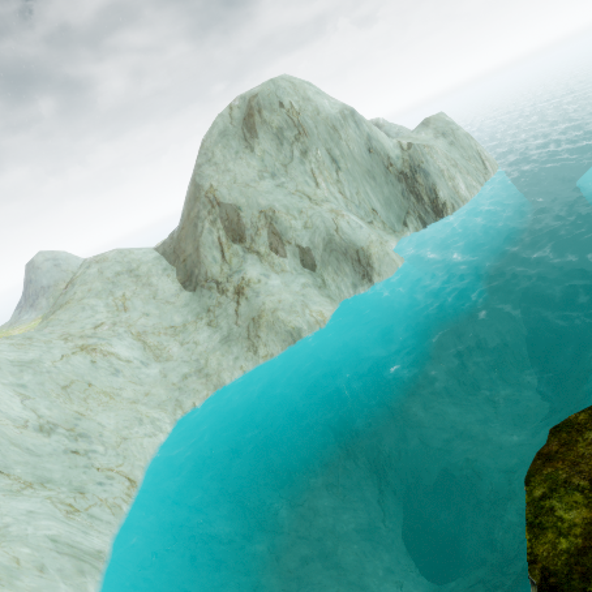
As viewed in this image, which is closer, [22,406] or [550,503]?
[550,503]

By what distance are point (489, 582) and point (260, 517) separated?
8.49 metres

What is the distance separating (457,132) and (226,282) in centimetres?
2347

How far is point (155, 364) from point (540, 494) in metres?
20.1

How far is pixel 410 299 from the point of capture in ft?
78.0

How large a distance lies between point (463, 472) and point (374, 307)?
9177mm

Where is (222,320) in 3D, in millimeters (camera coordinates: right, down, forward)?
(-3898, 1250, 22943)

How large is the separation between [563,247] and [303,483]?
27.8 meters

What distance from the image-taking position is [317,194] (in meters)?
26.7

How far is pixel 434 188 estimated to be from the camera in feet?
95.5

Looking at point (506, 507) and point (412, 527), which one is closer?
point (506, 507)

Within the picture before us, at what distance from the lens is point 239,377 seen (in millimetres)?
20692

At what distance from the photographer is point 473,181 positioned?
31231 millimetres

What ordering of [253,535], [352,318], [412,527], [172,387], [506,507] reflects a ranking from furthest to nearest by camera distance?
[352,318] → [172,387] → [412,527] → [253,535] → [506,507]

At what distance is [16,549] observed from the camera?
11.9 m

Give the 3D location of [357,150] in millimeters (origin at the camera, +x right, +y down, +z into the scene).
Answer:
(4447, -10348, 28914)

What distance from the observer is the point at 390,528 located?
17931 mm

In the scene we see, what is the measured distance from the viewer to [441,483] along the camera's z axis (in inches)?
697

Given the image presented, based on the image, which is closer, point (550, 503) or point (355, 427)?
point (550, 503)

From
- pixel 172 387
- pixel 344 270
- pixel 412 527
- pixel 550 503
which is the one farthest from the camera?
pixel 344 270

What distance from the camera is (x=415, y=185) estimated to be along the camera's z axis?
29127mm

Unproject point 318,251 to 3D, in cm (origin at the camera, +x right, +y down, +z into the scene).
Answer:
(139, -267, 2423)

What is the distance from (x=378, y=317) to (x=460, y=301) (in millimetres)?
6045
